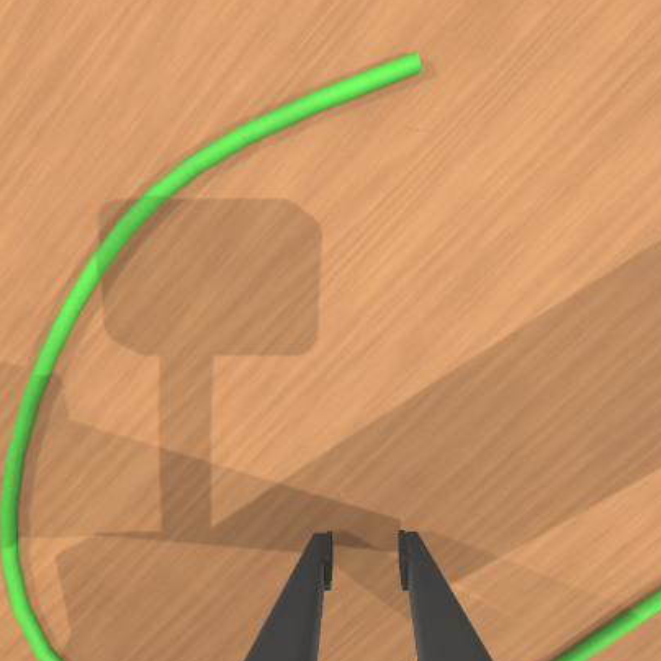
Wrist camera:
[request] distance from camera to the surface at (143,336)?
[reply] 0.150 meters
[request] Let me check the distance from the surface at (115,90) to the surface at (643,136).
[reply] 0.143 meters
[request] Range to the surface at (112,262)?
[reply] 0.146 meters
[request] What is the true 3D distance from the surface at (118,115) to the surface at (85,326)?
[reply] 0.060 meters
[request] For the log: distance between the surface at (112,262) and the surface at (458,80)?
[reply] 0.109 meters
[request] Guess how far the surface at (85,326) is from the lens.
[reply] 0.150 meters
